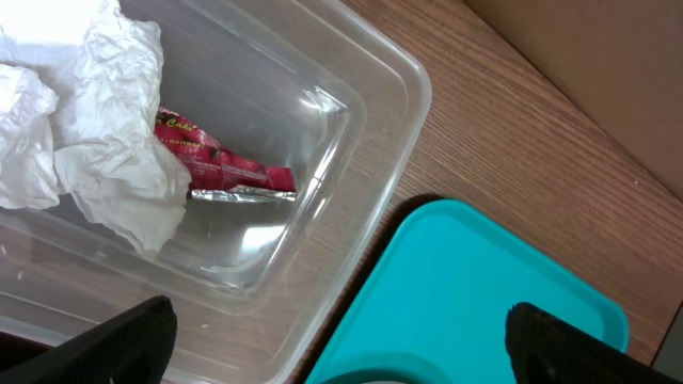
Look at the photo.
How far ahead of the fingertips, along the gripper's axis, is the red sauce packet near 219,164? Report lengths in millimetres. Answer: 135
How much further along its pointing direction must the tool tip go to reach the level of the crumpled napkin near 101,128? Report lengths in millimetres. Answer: 117
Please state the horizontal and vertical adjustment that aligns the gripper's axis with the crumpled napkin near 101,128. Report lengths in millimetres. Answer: 133 left and 20 up
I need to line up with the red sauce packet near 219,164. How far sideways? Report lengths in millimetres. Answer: 78 left
